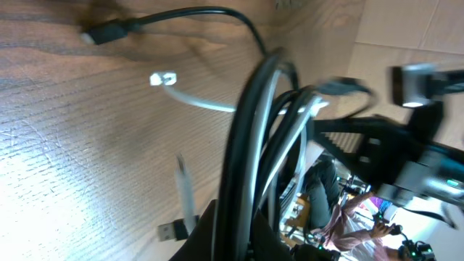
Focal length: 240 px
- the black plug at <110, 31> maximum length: 39 millimetres.
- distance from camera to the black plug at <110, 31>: 155 millimetres.
